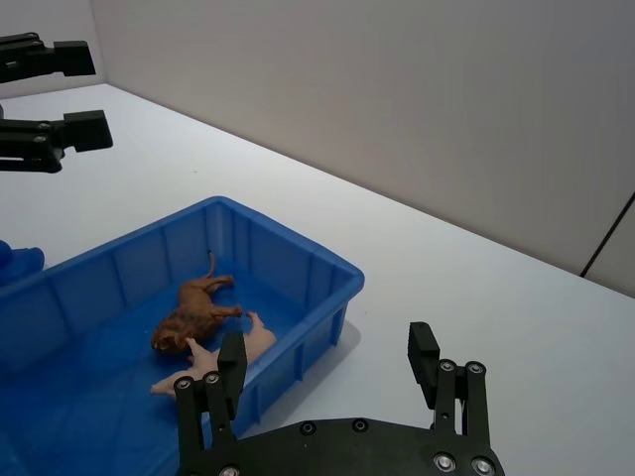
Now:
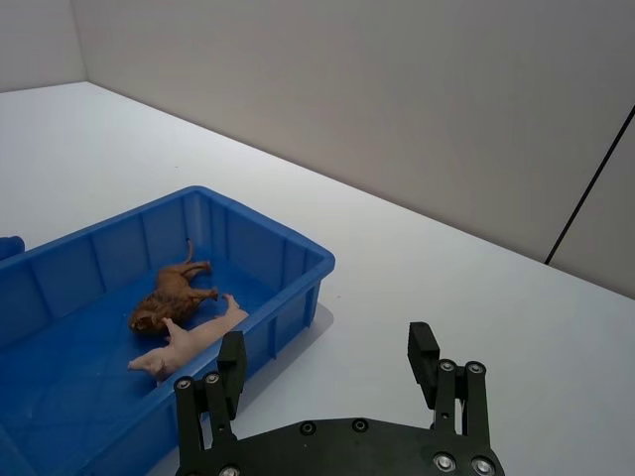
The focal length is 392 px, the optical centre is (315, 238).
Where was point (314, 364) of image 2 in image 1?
[341, 386]
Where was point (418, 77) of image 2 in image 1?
[447, 81]
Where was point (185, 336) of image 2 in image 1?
[208, 358]
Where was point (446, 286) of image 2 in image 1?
[477, 301]
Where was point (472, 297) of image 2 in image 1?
[505, 313]
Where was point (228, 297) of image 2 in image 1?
[252, 314]
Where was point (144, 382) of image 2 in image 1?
[167, 406]
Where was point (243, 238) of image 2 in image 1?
[267, 251]
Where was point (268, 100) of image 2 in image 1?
[288, 103]
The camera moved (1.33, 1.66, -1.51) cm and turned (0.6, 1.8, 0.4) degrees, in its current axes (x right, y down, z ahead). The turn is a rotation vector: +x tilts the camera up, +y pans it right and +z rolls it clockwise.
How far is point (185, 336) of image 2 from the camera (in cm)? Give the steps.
Match in image 1: (208, 358)
Lens distortion: small
Without the rotation = (208, 358) rotated by (-0.6, -1.8, -0.4) degrees = (195, 364)
Parallax in y = 364 - 336 = 28 px
Pixels from centre = 364 - 238 = 126 px
Depth = (focal length × move down - pixels from centre × move ahead) / parallax = (392 × 1.66 - 126 × (-1.51)) / 28 = (650.72 - (-190.26)) / 28 = 840.98 / 28 = 30.0 cm
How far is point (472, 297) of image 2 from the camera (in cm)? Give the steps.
Match in image 1: (505, 313)
Lens distortion: small
Without the rotation = (505, 313) rotated by (-0.6, -1.8, -0.4) degrees = (491, 315)
Parallax in x = 491 - 472 = 19 px
Pixels from centre = 491 - 315 = 176 px
Depth = (focal length × move right - pixels from centre × move ahead) / parallax = (392 × 1.33 - 176 × (-1.51)) / 19 = (521.36 - (-265.76)) / 19 = 787.12 / 19 = 41.4 cm
